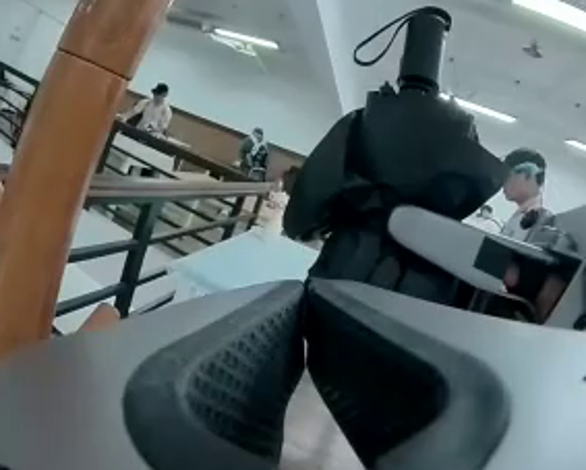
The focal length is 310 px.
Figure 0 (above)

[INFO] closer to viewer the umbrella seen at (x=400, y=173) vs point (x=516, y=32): The umbrella seen at (x=400, y=173).
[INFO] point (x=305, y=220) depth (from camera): 22 centimetres.
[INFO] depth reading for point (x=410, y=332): 8 centimetres.
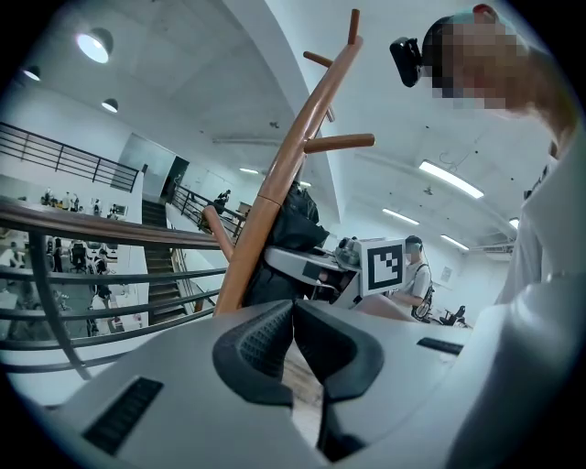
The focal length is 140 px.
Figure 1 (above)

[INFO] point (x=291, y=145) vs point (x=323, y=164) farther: Point (x=323, y=164).
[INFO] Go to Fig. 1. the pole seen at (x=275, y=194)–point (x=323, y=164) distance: 217 centimetres.
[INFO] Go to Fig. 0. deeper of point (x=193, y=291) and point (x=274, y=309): Point (x=193, y=291).
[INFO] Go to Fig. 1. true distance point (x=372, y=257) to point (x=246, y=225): 15 centimetres.
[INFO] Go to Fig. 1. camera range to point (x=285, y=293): 17 centimetres.
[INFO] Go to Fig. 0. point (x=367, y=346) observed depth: 9 centimetres.
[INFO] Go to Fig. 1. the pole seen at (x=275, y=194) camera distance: 16 centimetres.
